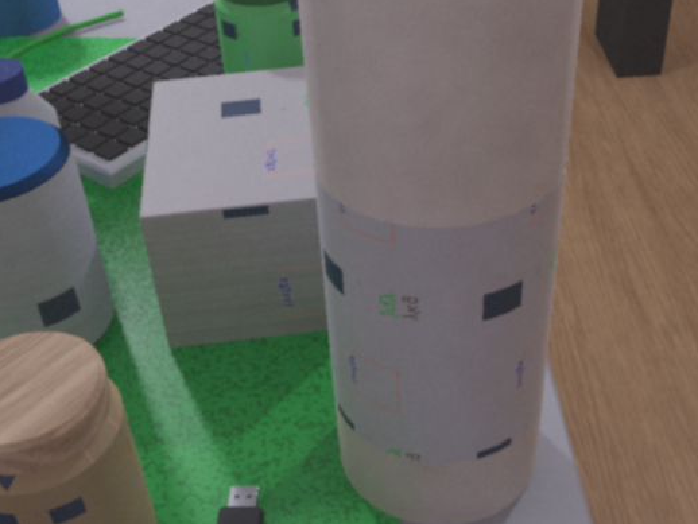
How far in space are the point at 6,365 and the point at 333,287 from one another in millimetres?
118

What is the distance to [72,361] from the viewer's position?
0.332 metres

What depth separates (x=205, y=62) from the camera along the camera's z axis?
70.5cm

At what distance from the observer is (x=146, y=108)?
0.657 meters

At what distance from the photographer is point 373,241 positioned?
317mm

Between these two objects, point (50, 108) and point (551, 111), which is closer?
point (551, 111)

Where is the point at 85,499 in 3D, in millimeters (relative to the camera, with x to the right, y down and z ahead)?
(-89, 81, 326)

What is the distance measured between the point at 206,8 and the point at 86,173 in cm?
22.5

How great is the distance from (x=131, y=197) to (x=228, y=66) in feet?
0.336

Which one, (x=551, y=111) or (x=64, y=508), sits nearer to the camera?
(x=551, y=111)

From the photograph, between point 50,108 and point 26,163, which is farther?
point 50,108

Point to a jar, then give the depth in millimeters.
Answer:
(49, 460), 311 millimeters

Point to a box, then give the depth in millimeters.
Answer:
(233, 208), 444 millimeters

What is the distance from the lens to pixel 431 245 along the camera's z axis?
0.310m

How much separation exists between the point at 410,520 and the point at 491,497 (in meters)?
0.035

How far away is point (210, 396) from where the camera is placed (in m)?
0.466

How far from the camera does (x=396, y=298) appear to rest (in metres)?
0.328

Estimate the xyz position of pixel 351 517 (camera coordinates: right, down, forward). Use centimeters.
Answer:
(0.1, 10.8, 40.8)

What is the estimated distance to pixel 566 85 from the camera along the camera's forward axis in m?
0.297
